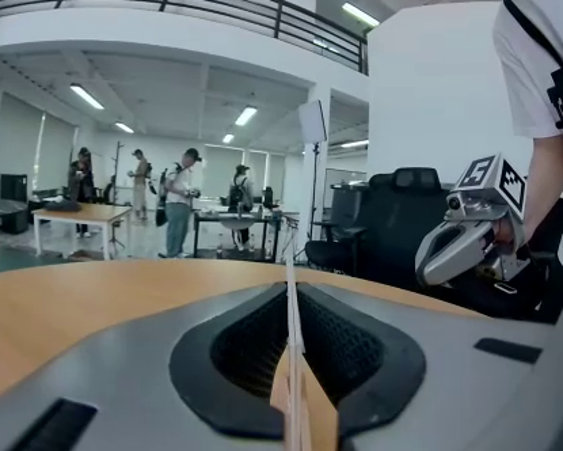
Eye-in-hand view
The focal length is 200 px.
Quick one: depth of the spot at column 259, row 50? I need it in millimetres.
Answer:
1709
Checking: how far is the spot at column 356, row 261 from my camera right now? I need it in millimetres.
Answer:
1182
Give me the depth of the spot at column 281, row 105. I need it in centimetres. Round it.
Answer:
326
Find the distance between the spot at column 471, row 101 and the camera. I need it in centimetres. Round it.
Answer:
127
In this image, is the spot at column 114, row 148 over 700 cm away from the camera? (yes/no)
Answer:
No
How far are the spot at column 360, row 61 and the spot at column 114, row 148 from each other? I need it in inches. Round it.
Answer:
240
